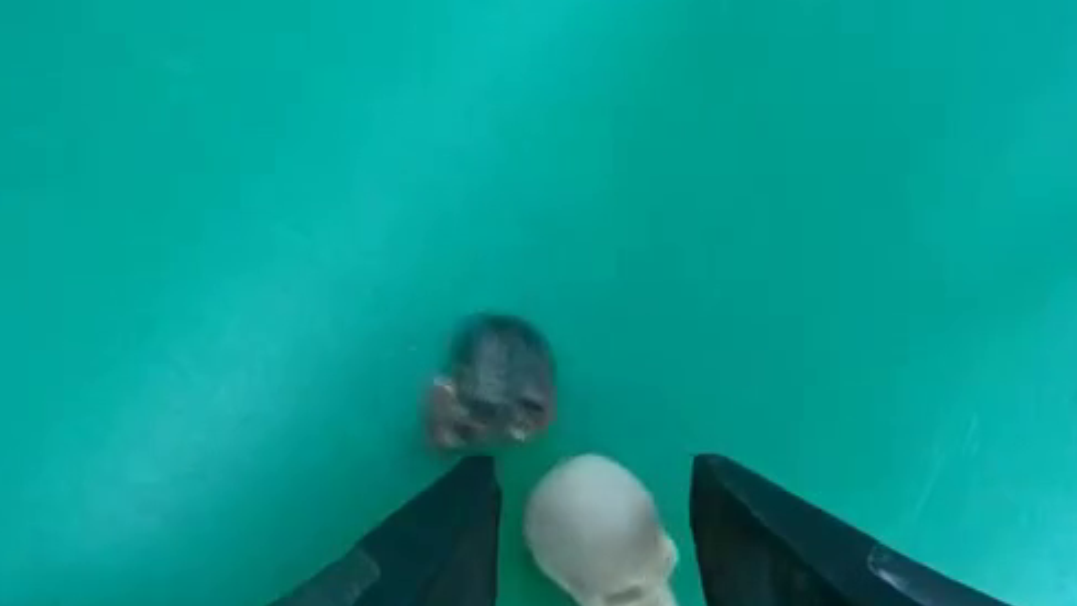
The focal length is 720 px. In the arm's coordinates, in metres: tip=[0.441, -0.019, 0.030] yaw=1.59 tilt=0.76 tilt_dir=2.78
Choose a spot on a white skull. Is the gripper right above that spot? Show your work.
White skull: pixel (604, 552)
Where the gripper would land: (594, 490)
Offset right in the picture ≈ 0.000 m
Offset up in the picture ≈ -0.009 m
Picture right, in the arm's axes = (cos(yaw), sin(yaw)) = (cos(1.59), sin(1.59)) = (-0.019, 1.000)
Picture up, in the arm's axes = (-sin(yaw), cos(yaw)) = (-1.000, -0.019)
Move = offset right × picture right + offset up × picture up = 0.000 × (-0.019, 1.000) + (-0.009) × (-1.000, -0.019) = (0.009, 0.000) m
Target = tip + move = (0.441, -0.019) + (0.009, 0.000) = (0.450, -0.019) m
Length of the move = √(0.009² + 0.000²) = 0.009 m
Lined up (within 0.02 m)? 0.009 < 0.02, so yes
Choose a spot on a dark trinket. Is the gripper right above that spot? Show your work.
Dark trinket: pixel (494, 382)
Where the gripper would land: (594, 490)
Offset right in the picture ≈ -0.016 m
Offset up in the picture ≈ 0.016 m
Picture right, in the arm's axes = (cos(yaw), sin(yaw)) = (cos(1.59), sin(1.59)) = (-0.019, 1.000)
Picture up, in the arm's axes = (-sin(yaw), cos(yaw)) = (-1.000, -0.019)
Move = offset right × picture right + offset up × picture up = -0.016 × (-0.019, 1.000) + 0.016 × (-1.000, -0.019) = (-0.016, -0.016) m
Target = tip + move = (0.441, -0.019) + (-0.016, -0.016) = (0.425, -0.035) m
Length of the move = √((-0.016)² + (-0.016)²) = 0.023 m
Lined up (within 0.02 m)? 0.023 ≥ 0.02, so no
